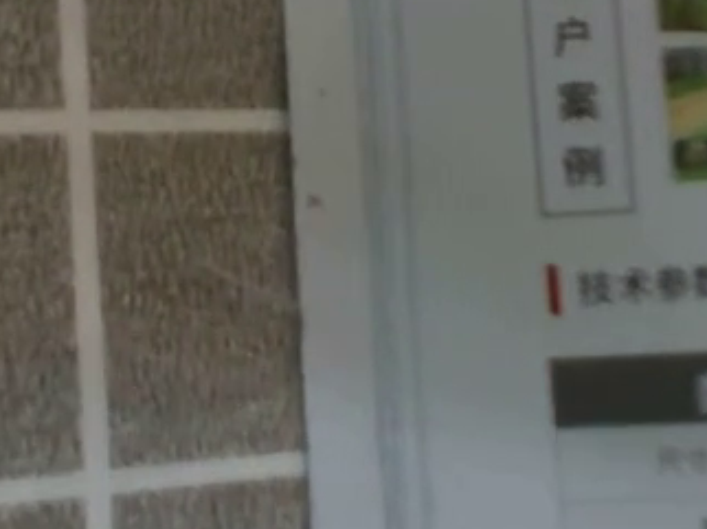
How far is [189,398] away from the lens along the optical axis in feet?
0.586

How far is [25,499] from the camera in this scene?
0.564 ft

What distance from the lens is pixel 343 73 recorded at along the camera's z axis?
0.191 metres

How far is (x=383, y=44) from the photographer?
0.634ft

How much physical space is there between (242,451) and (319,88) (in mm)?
52

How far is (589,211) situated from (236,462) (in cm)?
6.1

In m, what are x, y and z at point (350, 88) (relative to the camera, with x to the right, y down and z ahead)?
(0.000, -0.025, 0.191)

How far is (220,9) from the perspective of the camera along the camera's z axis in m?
0.190

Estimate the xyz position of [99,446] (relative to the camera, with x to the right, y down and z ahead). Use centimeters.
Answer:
(-3.3, 2.4, 17.5)

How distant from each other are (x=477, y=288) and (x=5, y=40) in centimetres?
7.3

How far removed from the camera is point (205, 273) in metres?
0.182

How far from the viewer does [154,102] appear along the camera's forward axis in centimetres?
18.5

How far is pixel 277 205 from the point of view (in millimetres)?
186

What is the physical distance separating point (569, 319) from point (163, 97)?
0.065 metres

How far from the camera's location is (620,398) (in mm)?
183

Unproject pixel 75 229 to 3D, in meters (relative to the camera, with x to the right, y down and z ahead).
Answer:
(-0.037, -0.005, 0.179)

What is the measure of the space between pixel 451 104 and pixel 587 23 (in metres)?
0.023

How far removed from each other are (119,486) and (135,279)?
0.027 m
